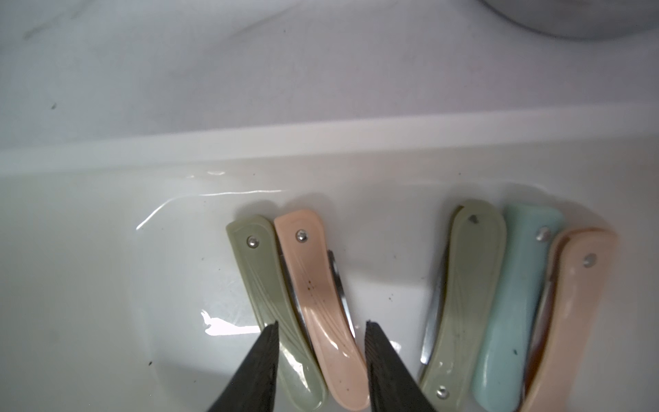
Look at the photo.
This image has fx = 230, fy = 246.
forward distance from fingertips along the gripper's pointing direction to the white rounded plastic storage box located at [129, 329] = 2 cm.
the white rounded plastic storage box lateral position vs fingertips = Left by 11 cm.
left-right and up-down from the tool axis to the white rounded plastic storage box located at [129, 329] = Left by 11 cm / down by 3 cm.
